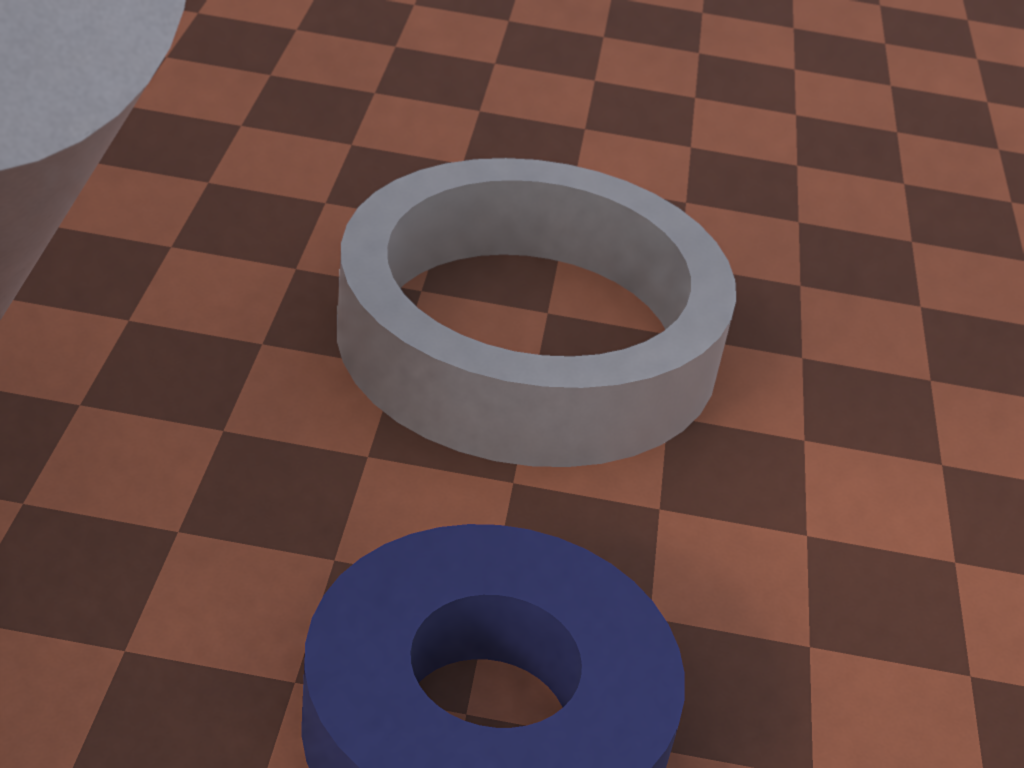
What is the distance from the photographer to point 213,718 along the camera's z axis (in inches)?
11.24

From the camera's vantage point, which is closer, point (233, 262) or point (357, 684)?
point (357, 684)

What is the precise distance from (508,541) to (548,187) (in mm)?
132

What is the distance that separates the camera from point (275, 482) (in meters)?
0.34

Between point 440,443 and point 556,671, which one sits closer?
point 556,671

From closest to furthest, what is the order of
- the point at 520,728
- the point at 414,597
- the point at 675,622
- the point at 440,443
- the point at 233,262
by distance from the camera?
the point at 520,728 → the point at 414,597 → the point at 675,622 → the point at 440,443 → the point at 233,262

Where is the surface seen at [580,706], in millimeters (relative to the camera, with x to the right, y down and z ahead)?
(12, 58, 274)

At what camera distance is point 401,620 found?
285 mm

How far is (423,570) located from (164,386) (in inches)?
3.84

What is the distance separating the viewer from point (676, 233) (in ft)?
1.29

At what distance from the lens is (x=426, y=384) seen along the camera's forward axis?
1.134ft

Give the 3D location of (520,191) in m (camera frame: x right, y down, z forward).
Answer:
(0.002, -0.052, 0.406)

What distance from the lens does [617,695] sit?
277mm

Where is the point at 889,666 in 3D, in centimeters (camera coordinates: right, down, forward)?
(7.9, 5.9, 31.6)

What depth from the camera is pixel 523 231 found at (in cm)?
41.4

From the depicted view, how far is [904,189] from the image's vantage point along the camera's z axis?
473 millimetres

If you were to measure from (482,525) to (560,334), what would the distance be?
0.319 ft

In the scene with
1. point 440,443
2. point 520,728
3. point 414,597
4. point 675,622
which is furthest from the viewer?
point 440,443

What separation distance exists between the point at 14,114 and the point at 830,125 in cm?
36.7

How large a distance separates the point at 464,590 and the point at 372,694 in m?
0.03

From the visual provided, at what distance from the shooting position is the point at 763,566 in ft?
1.10

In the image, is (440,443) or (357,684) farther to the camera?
(440,443)
